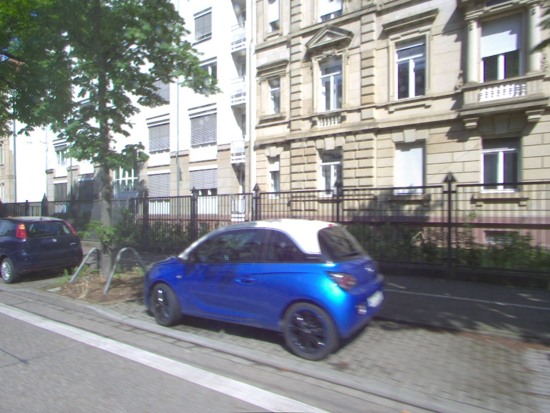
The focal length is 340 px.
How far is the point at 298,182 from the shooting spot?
15.7 m

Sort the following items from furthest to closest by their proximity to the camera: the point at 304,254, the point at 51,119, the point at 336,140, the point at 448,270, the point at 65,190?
the point at 65,190 → the point at 336,140 → the point at 448,270 → the point at 51,119 → the point at 304,254

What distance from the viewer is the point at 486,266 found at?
27.3 ft

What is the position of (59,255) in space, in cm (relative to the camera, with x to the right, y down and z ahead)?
(-538, 118, 834)

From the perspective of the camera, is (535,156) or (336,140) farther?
(336,140)

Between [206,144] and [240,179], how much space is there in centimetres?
284

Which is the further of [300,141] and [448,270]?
[300,141]

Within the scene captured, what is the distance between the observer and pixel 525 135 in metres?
11.4

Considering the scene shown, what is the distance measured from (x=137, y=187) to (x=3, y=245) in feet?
52.7

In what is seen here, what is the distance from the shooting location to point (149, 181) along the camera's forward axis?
2167 centimetres

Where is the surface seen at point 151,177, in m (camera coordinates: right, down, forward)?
(-7.88, -1.81, 21.52)

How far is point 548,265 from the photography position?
22.0 feet

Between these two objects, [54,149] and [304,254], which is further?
[54,149]

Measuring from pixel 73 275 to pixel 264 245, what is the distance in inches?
243

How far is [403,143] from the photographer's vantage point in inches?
532

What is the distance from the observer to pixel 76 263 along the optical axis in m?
8.78

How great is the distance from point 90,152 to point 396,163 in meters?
11.1

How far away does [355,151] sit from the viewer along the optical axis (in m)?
14.3

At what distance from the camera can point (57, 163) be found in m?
28.1

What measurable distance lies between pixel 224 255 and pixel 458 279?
16.8ft

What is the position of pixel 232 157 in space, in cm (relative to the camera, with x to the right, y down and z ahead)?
(-228, -252, 1802)

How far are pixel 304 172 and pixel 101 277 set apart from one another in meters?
10.4

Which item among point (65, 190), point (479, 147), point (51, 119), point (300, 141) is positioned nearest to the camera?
point (51, 119)
